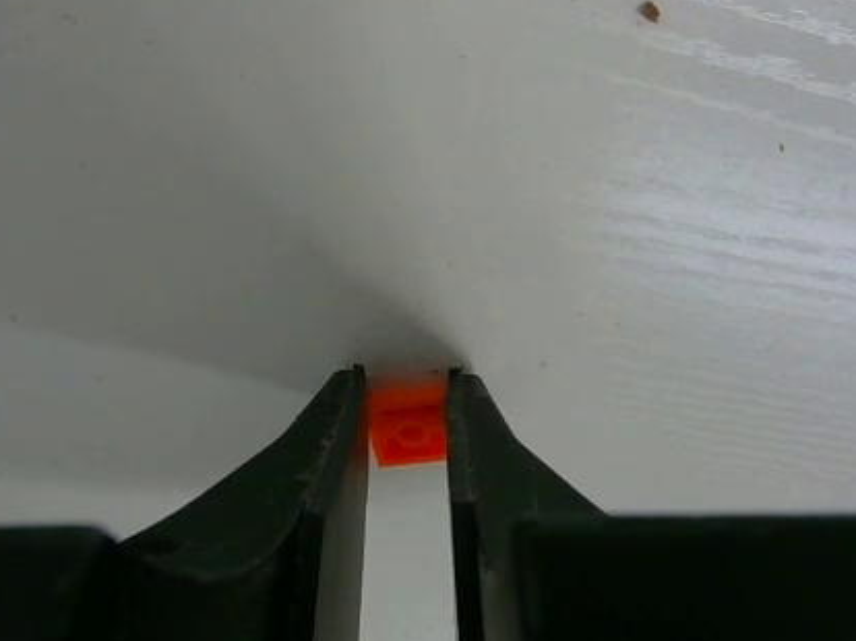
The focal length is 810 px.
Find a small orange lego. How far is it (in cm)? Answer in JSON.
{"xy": [408, 412], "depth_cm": 14.7}
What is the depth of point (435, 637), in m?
0.193
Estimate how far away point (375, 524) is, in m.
0.171
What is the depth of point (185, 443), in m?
0.158
